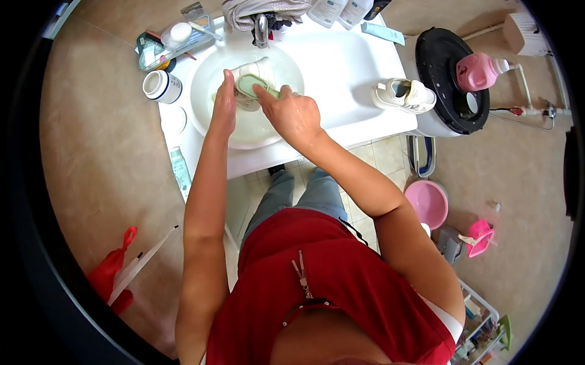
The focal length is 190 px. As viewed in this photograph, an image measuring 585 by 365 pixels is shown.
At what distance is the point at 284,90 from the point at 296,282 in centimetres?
31.3

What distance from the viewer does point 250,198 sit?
1180 mm

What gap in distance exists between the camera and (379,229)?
324mm

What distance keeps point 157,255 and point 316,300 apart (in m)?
0.357

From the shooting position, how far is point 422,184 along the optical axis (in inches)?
54.19

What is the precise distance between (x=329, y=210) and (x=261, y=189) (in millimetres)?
749

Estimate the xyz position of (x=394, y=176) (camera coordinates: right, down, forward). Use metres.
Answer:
(0.866, 0.034, 1.430)

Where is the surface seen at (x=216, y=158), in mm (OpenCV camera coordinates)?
(-145, -27, 334)

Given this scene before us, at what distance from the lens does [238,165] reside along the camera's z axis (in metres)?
0.502

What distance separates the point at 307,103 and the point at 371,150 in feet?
3.956

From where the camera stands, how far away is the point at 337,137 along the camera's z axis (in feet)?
1.794

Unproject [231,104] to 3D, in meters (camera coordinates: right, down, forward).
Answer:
(-0.116, -0.128, 0.321)

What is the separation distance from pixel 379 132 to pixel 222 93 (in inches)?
18.20

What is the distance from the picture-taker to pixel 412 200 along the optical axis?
143.1cm

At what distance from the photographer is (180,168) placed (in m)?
0.484

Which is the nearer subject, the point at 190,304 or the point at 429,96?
the point at 190,304

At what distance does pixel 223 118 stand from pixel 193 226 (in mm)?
209

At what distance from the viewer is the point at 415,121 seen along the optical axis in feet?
1.720

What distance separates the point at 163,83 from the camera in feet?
1.168
